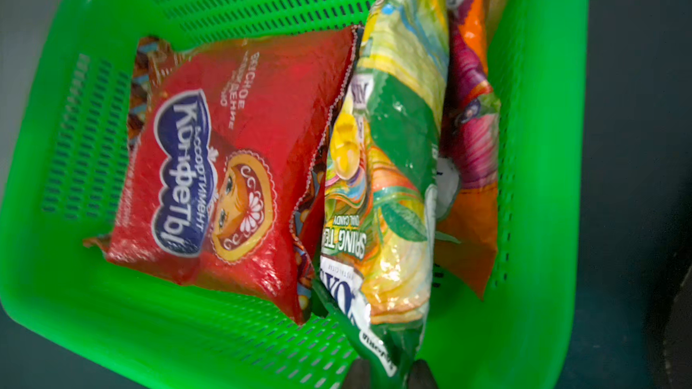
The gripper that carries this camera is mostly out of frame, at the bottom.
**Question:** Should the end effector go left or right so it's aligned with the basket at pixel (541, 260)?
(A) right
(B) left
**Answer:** A

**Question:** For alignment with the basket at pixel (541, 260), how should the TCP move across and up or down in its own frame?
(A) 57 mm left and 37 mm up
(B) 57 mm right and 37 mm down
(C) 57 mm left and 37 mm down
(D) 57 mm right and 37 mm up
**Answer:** D

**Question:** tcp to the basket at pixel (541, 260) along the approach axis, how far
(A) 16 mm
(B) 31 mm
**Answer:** A

